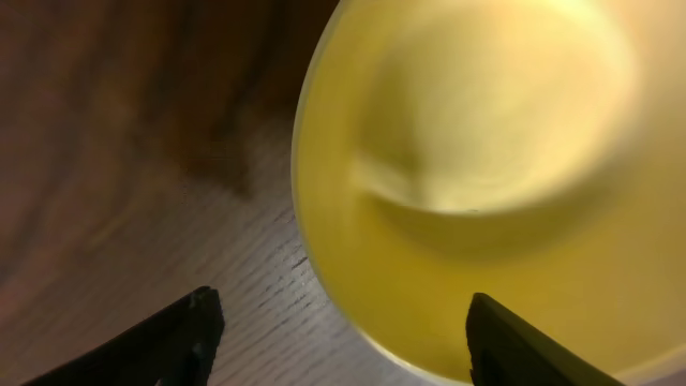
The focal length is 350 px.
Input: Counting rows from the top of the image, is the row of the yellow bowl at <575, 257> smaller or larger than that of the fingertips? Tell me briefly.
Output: The row number is smaller for the yellow bowl at <575, 257>.
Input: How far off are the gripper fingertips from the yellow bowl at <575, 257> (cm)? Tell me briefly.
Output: From the end effector fingertips to the yellow bowl at <575, 257> it is 8.4 cm.
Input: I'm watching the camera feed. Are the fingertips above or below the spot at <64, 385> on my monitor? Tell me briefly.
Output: In the picture, the fingertips are above the spot at <64, 385>.
